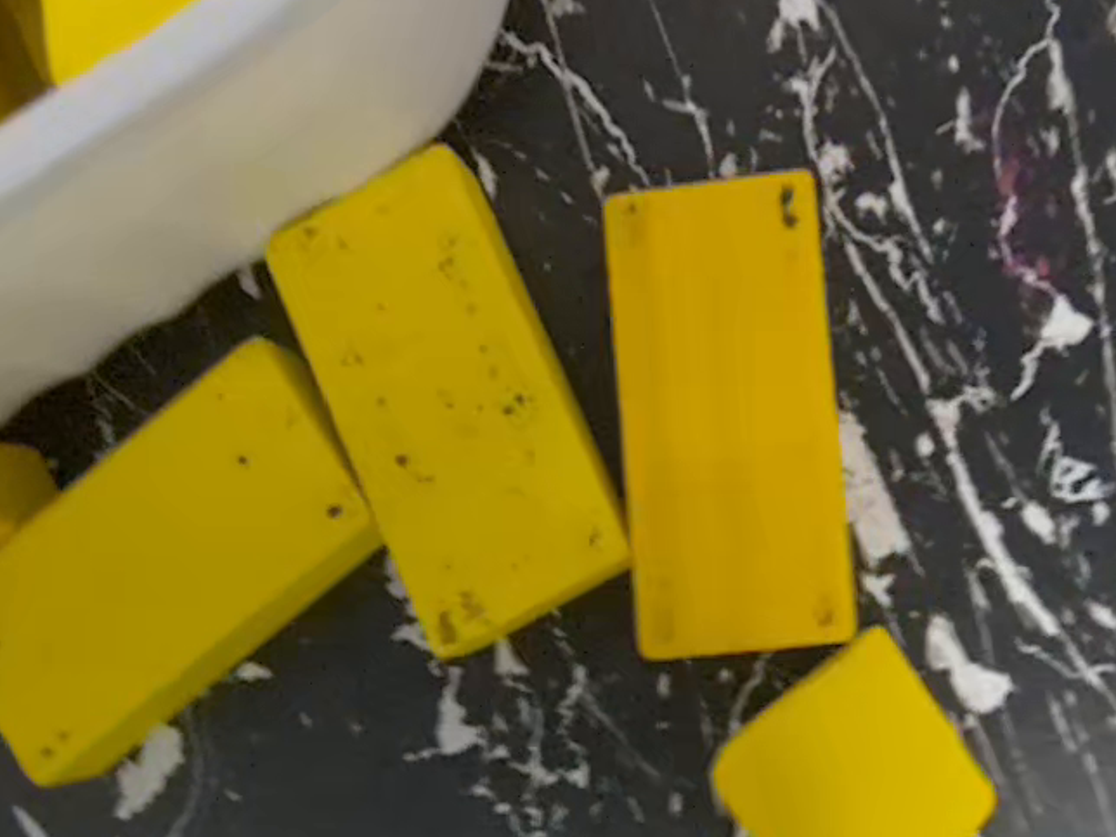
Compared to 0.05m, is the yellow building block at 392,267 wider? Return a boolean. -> False
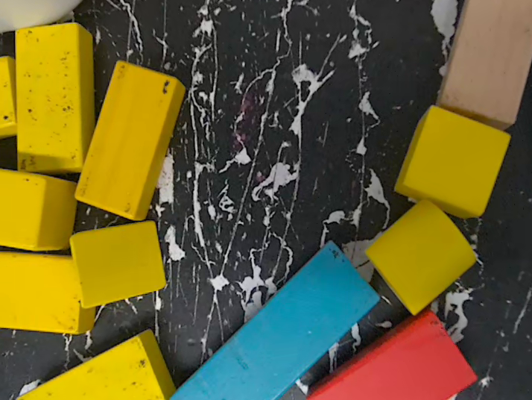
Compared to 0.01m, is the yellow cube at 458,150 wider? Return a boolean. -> True
